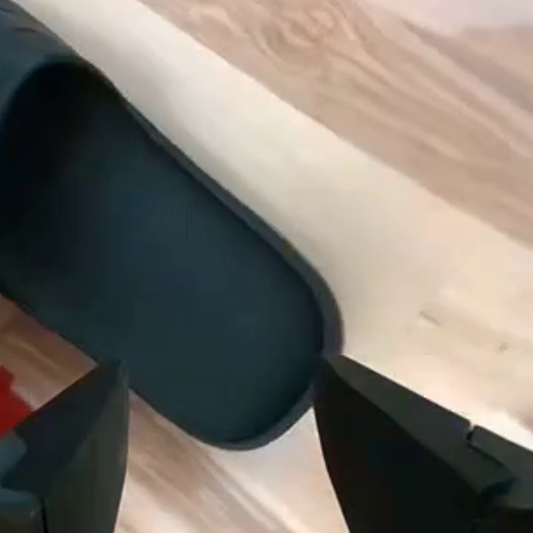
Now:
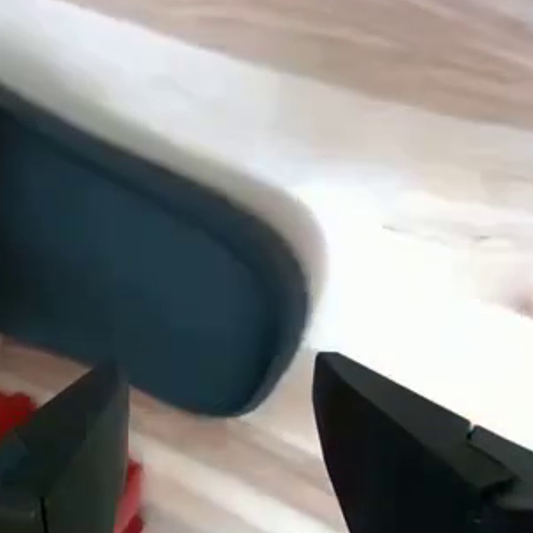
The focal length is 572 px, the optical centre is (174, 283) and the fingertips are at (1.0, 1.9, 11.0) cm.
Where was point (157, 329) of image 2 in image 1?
[187, 342]
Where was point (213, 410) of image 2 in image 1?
[213, 437]
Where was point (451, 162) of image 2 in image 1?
[496, 273]
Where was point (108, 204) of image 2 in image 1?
[185, 213]
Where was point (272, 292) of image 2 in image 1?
[319, 335]
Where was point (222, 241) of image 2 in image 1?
[289, 274]
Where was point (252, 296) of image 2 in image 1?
[298, 338]
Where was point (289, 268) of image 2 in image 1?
[335, 324]
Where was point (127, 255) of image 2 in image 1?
[185, 265]
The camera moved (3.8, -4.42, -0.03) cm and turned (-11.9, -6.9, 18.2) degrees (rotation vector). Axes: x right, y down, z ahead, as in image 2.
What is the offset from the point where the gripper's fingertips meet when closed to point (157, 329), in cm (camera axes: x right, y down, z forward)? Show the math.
Match in image 1: (187, 342)
Lens distortion: small
With the camera's turn undone = (187, 342) rotated by (11.9, 6.9, -18.2) degrees = (255, 206)
Shift in y = 206 − 329 = -123 px
Pixels from centre = 206 − 283 = -77 px
Depth = (focal length × move down − pixels from centre × move ahead) / shift = (572 × (-4.42) − (-77) × (-0.03)) / (-123) = (-2528.24 − 2.31) / (-123) = -2530.55 / (-123) = 20.6 cm
Right of the camera = (x − centre x) × depth / focal length = (157 − 174) × 20.6 / 572 = -0.6 cm
Down from the camera = (y − centre y) × depth / focal length = (329 − 283) × 20.6 / 572 = 1.7 cm
Offset = (right, down, depth) − fingertips = (-0.6, 1.7, 20.6) − (1.0, 1.9, 11.0) = (-1.6, -0.2, 9.6) cm
Between the fingers? no
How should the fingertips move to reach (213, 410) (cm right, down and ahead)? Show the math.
Match in image 1: (213, 437)
Lens distortion: small
With the camera's turn undone = (213, 437) rotated by (11.9, 6.9, -18.2) degrees = (307, 288)
Shift in y = 288 − 410 = -122 px
Pixels from centre = 288 − 283 = 5 px
Depth = (focal length × move down − pixels from centre × move ahead) / shift = (572 × (-4.42) − 5 × (-0.03)) / (-122) = (-2528.24 − (-0.15)) / (-122) = -2528.09 / (-122) = 20.7 cm
Right of the camera = (x − centre x) × depth / focal length = (213 − 174) × 20.7 / 572 = 1.4 cm
Down from the camera = (y − centre y) × depth / focal length = (410 − 283) × 20.7 / 572 = 4.6 cm
Offset = (right, down, depth) − fingertips = (1.4, 4.6, 20.7) − (1.0, 1.9, 11.0) = (0.4, 2.7, 9.7) cm
Between the fingers? no
